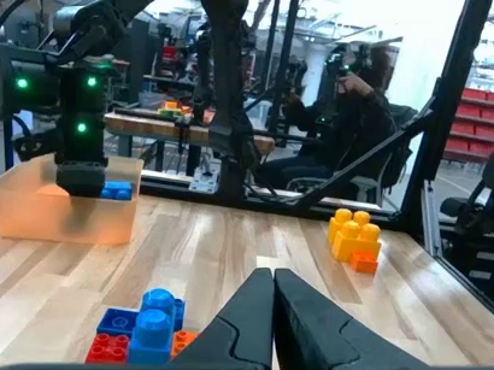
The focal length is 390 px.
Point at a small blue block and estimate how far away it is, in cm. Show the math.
Pixel: (158, 300)
Endpoints: (142, 298), (173, 303)
Size in the image = √((173 − 142)² + (303 − 298)²) = 31 px
True size ≈ 2.6 cm
Distance from the camera = focal length × true size / size in the image = 390 × 2.6 / 31 = 32.7 cm
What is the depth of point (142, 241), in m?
0.560
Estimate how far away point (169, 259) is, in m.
0.521
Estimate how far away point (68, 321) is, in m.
0.373
